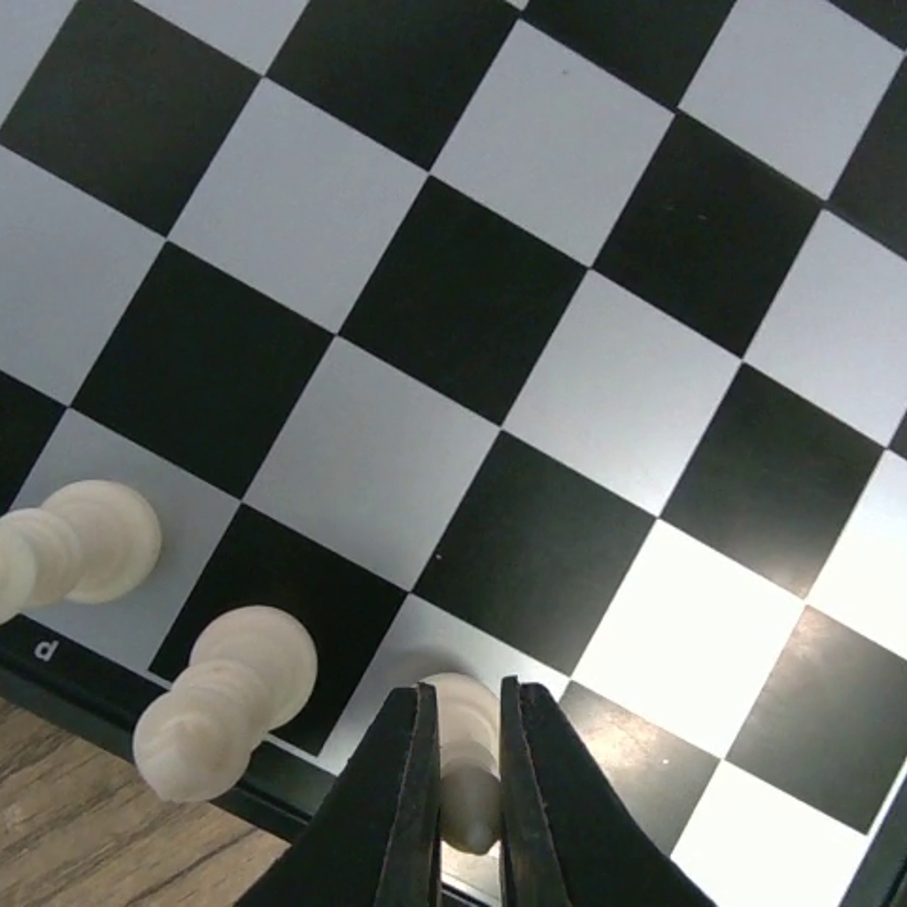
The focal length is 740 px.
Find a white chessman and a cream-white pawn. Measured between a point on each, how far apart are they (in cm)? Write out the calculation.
White chessman: pixel (246, 681), depth: about 9.5 cm
Cream-white pawn: pixel (87, 547), depth: about 10.4 cm
Difference in the image plane: about 3.0 cm
Depth difference = 10.4 - 9.5 = 0.9 cm
Total distance = sqrt(difference in the image plane^2 + depth difference^2) = sqrt(3.0^2 + 0.9^2) = 3.1 cm
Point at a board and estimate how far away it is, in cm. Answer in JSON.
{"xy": [586, 348], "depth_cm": 12.7}
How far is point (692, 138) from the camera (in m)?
0.129
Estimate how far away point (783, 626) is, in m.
0.131
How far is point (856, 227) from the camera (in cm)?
13.2
